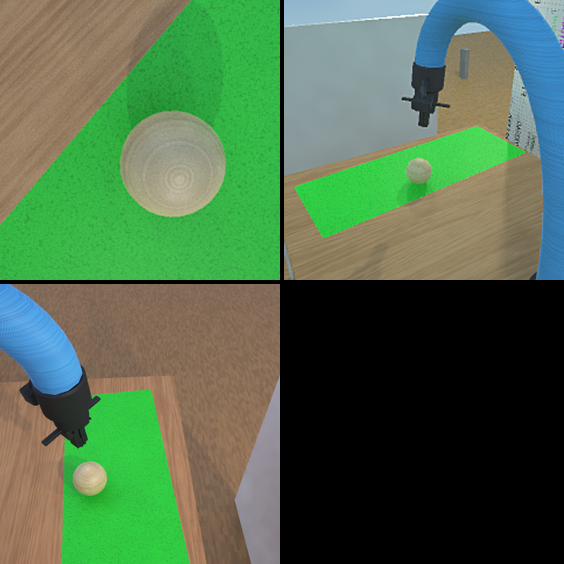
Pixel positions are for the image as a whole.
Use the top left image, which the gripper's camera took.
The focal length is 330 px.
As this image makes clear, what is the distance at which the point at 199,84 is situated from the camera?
23.2 centimetres

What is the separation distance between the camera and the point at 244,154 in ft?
0.79

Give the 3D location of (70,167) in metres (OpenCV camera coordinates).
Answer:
(-0.050, 0.020, 0.242)

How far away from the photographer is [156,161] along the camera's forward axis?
0.581ft

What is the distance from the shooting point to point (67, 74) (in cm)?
23.0

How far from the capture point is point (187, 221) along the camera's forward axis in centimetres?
25.2

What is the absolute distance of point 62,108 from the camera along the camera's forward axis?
0.769 feet

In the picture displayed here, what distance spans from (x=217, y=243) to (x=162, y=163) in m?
0.12

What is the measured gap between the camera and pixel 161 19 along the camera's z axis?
0.734ft

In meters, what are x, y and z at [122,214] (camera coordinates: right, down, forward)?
(-0.013, 0.057, 0.250)

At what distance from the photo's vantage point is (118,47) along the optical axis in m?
0.23
